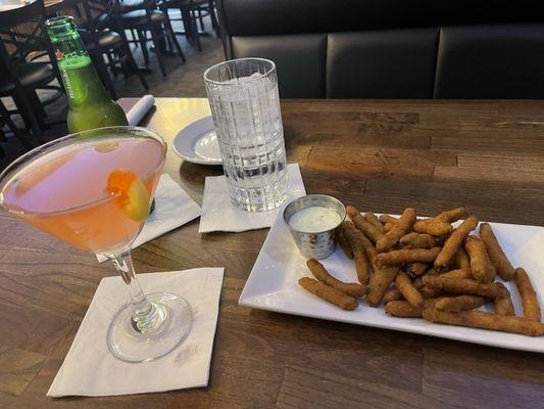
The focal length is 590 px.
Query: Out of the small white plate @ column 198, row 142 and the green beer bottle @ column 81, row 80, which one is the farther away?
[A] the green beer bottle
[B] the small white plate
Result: B
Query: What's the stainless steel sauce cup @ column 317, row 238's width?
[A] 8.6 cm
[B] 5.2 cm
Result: B
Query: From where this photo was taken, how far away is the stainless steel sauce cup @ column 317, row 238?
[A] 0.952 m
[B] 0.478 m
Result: B
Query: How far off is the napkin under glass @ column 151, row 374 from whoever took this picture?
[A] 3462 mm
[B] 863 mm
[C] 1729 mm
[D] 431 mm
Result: D
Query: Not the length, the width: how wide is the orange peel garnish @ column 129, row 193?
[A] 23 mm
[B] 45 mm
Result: A
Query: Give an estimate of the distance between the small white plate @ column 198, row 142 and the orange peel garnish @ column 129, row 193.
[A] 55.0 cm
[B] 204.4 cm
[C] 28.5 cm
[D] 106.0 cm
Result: C
